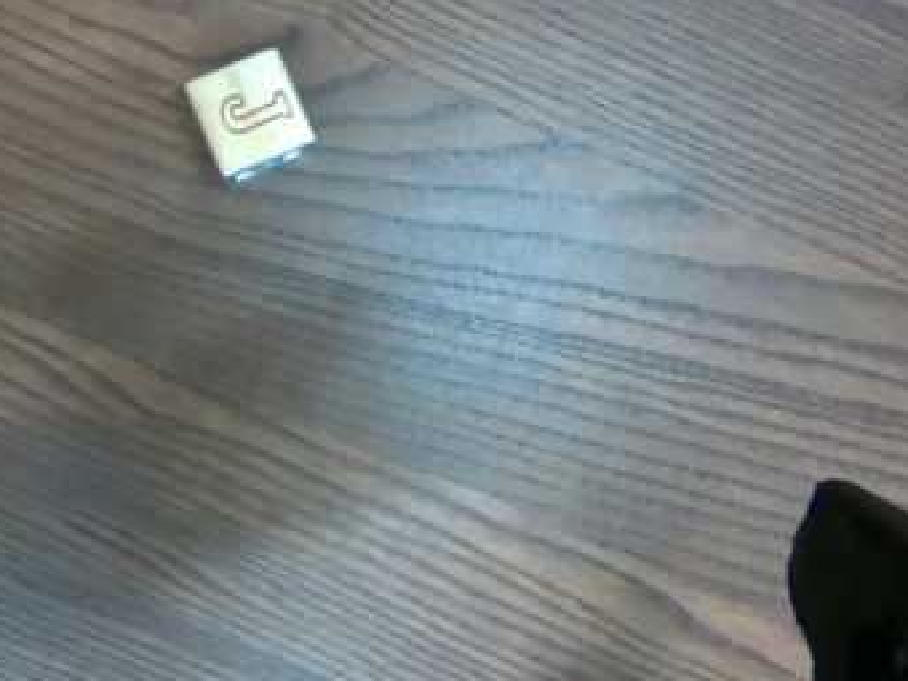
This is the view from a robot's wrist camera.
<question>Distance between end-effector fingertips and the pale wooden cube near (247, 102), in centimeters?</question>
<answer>17.6 cm</answer>
